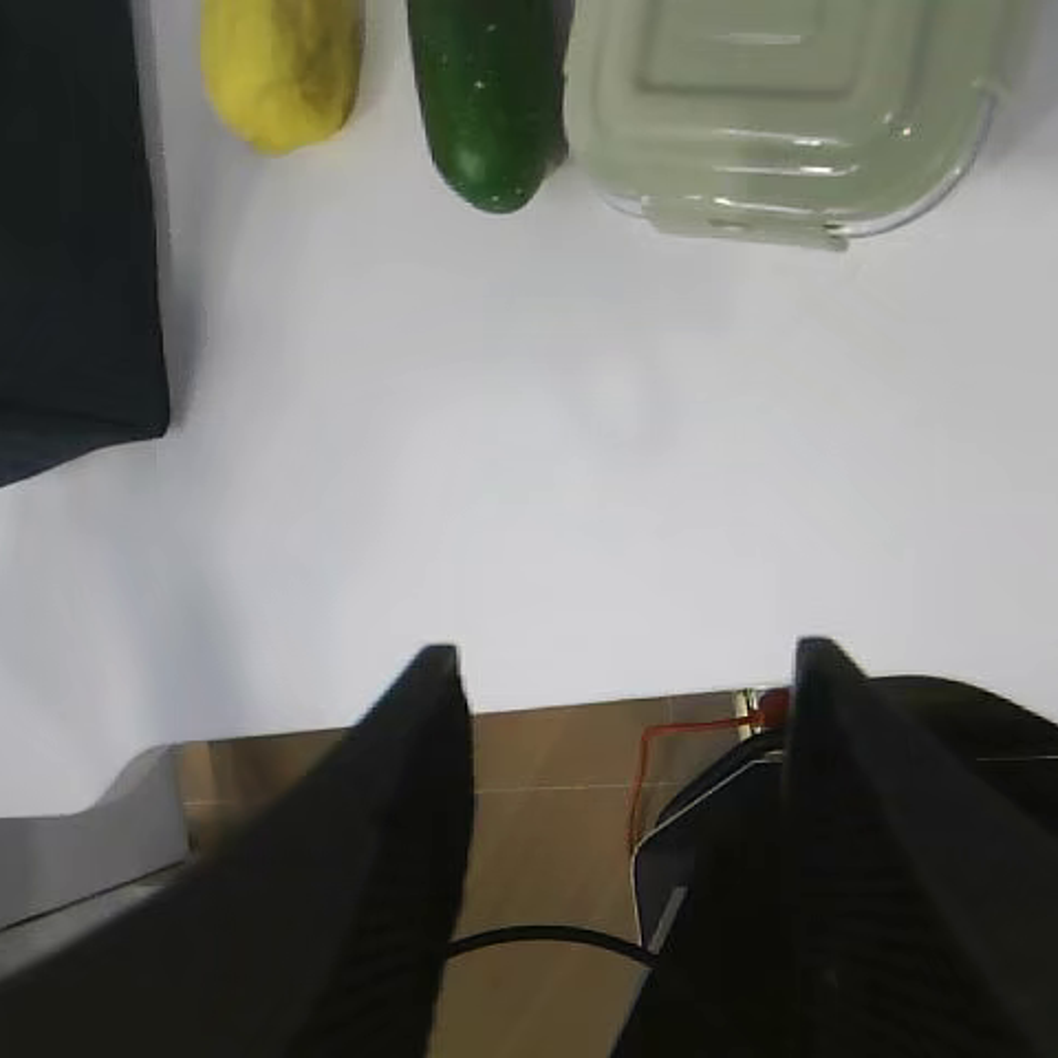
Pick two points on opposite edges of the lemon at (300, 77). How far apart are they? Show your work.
True span ≈ 5.0 cm
Endpoints: (203, 77), (360, 77)
Span in the image = 360 - 203 = 157 px
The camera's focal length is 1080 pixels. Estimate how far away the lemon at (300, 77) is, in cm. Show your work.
Distance = focal length * true span / span in the image = 1080 * 5.0 / 157 = 34.4 cm
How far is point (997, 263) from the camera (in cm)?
27.6
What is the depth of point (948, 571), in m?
0.284
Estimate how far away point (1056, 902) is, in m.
0.071
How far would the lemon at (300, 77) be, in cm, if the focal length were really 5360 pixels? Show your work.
Distance = focal length * true span / span in the image = 5360 * 5.0 / 157 = 170.7 cm
